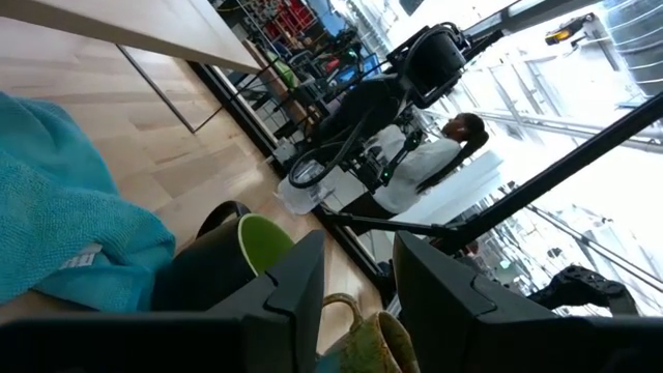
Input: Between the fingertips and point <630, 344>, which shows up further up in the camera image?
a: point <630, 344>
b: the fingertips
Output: b
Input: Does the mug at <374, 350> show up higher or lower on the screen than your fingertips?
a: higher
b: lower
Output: b
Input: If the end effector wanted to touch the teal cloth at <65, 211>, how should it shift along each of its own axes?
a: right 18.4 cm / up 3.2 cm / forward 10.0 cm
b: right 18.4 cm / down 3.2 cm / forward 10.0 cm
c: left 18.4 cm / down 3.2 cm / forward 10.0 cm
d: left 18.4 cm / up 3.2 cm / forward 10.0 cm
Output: c
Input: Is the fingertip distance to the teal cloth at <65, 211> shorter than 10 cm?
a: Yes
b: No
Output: b
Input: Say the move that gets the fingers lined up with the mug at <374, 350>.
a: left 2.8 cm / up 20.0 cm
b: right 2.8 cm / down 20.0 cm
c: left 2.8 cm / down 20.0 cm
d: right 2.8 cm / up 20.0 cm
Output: b
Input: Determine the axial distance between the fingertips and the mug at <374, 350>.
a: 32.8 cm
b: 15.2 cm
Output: b
